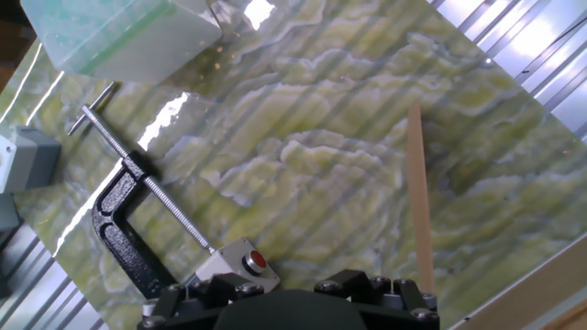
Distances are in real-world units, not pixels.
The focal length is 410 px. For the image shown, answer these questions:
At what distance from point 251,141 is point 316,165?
0.088 meters

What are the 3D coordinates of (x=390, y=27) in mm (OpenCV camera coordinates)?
(103, -147, 457)

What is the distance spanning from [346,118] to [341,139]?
0.025m

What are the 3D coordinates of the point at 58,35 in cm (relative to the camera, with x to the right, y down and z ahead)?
(-22.8, -12.1, 39.8)

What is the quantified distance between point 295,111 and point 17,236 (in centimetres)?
47.6

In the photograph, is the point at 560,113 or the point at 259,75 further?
the point at 259,75

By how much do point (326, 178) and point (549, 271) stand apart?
239 millimetres

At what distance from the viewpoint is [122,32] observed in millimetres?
396

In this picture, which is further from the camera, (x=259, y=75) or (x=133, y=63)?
(x=259, y=75)

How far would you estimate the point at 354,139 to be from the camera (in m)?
0.475

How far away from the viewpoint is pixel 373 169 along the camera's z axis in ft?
1.545

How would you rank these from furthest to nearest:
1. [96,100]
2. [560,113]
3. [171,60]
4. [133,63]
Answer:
1. [96,100]
2. [171,60]
3. [133,63]
4. [560,113]

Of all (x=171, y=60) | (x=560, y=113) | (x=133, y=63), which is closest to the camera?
(x=560, y=113)

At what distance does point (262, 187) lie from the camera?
0.512m

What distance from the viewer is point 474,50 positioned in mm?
434

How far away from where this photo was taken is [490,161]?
43.5 centimetres

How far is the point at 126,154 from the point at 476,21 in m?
0.442

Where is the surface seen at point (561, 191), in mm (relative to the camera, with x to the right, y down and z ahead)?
(266, 30, 417)

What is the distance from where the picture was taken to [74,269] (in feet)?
1.979

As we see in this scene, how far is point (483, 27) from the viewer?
43.2 centimetres

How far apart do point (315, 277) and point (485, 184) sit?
21.9cm

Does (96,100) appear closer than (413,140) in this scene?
No

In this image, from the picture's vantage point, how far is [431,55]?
44.6 cm
